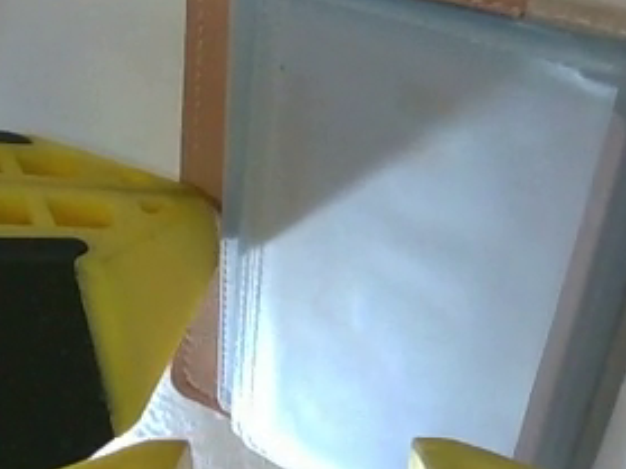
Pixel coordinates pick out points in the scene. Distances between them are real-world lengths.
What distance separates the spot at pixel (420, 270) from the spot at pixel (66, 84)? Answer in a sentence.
Between the spot at pixel (420, 270) and the spot at pixel (66, 84), the distance is 0.093m.
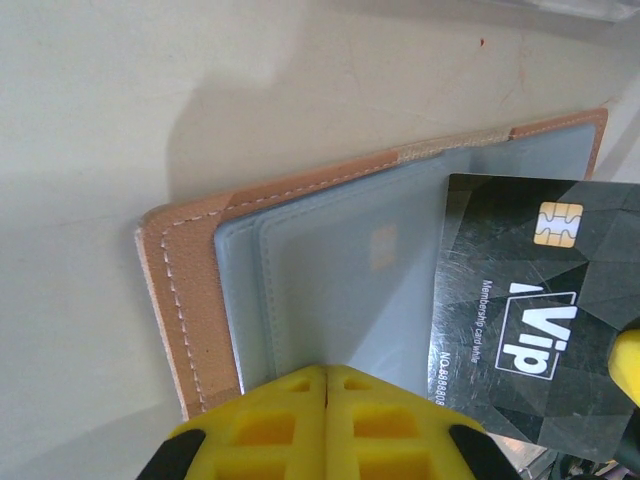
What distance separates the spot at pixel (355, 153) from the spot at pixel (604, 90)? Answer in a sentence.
Between the spot at pixel (355, 153) and the spot at pixel (604, 90), the distance is 0.116m.
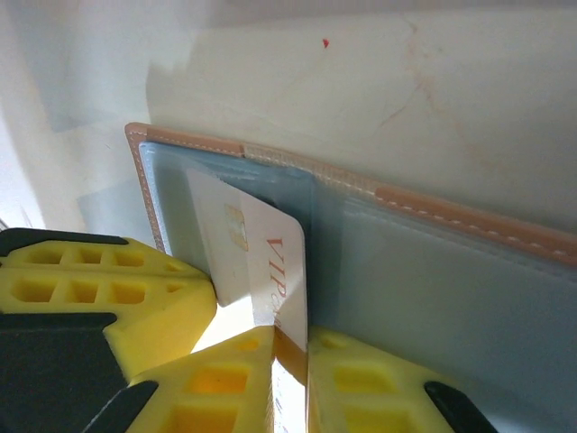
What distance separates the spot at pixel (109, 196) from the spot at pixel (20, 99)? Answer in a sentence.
Between the spot at pixel (109, 196) and the spot at pixel (20, 99), the distance is 0.106m.
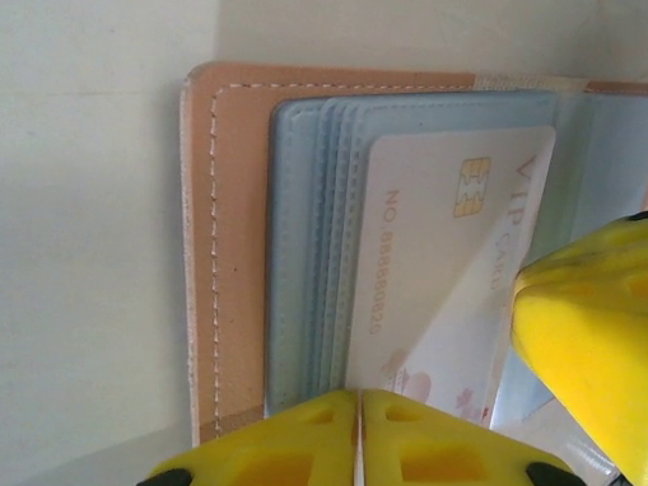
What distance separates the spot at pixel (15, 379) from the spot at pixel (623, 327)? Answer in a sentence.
Between the spot at pixel (15, 379) and the spot at pixel (623, 327), the distance is 0.092m.
